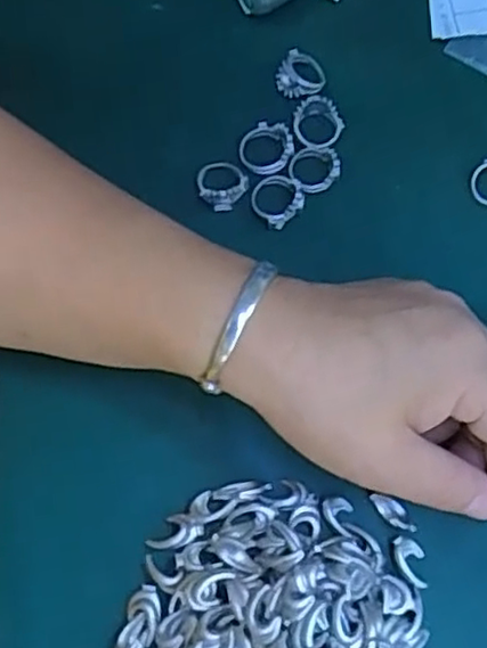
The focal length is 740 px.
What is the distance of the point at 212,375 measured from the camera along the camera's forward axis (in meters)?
0.25

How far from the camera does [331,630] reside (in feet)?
0.84

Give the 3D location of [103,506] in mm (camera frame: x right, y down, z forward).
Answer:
(-53, 70, 287)

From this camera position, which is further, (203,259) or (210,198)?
(210,198)

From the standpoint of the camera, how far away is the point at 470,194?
0.32 meters

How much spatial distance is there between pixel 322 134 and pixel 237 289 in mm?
112

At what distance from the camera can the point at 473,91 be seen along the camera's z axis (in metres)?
0.34

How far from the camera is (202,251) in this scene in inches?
10.09

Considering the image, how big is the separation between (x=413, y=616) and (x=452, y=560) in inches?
1.09

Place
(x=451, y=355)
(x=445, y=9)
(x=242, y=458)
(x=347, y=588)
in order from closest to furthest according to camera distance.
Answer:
(x=451, y=355) < (x=347, y=588) < (x=242, y=458) < (x=445, y=9)

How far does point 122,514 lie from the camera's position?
0.28 m

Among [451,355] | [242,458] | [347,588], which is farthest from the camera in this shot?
[242,458]

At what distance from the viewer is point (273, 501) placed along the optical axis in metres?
0.28

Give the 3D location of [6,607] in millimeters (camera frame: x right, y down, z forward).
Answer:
(-87, 104, 276)

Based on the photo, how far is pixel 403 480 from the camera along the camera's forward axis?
246 millimetres

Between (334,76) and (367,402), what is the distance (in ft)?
0.57

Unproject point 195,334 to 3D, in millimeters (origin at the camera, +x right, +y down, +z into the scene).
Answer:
(-16, 3, 249)

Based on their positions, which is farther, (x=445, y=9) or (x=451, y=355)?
(x=445, y=9)

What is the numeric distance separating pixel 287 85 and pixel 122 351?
0.15 meters

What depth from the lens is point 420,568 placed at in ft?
0.91

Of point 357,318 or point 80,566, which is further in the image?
point 80,566

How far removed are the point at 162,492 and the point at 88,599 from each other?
4.6 cm

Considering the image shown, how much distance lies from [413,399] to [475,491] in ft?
0.16
